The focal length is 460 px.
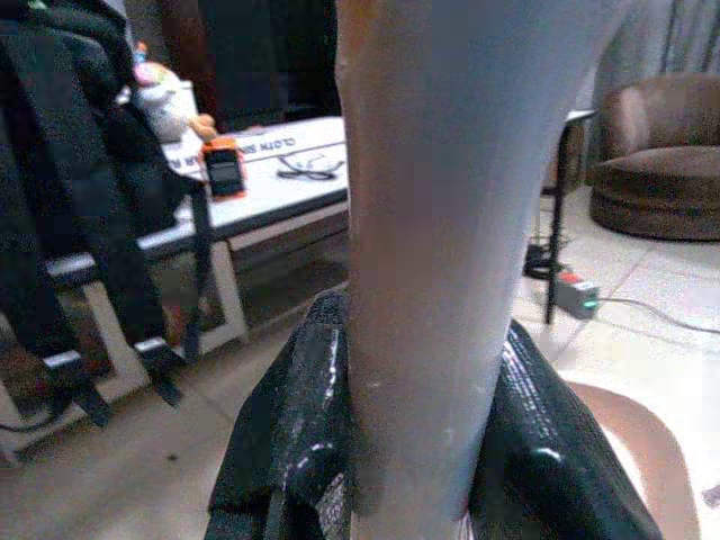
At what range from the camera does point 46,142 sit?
14.74 inches

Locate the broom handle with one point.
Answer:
(450, 225)

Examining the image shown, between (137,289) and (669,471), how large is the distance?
56.3 cm

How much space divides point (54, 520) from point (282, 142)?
0.89 metres

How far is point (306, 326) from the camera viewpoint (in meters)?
0.07

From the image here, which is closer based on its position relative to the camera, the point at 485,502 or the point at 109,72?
the point at 485,502

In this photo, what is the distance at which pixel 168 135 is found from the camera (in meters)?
0.58

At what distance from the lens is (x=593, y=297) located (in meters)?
1.36

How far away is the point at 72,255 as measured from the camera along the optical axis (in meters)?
0.47

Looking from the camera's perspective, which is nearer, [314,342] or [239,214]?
[314,342]

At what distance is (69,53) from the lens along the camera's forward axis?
38.8 centimetres

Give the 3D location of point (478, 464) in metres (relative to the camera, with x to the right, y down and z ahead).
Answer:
(0.017, 0.028, 0.066)

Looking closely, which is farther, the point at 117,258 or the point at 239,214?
the point at 239,214

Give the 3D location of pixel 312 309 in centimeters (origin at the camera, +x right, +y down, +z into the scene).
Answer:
(-0.9, 0.7, 7.8)

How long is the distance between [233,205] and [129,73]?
0.21m

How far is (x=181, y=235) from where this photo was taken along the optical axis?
1.764 feet

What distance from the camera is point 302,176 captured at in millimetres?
781
